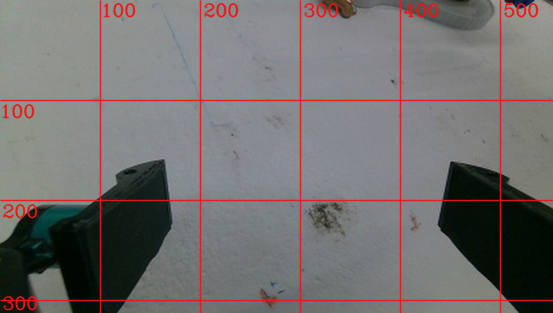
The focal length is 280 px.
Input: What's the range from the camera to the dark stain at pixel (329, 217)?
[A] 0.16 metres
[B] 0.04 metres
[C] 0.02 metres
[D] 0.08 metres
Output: A
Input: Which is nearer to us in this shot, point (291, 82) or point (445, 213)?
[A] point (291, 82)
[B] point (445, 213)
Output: B
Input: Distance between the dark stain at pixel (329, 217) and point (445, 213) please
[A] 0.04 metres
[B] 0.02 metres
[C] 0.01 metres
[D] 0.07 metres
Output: D
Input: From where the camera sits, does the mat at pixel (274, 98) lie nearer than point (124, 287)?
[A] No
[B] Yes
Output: A
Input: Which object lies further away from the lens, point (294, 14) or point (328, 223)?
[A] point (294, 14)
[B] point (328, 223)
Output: A
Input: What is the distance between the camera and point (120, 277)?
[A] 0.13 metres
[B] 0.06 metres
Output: B
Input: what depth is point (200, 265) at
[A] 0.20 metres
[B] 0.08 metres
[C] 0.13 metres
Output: C
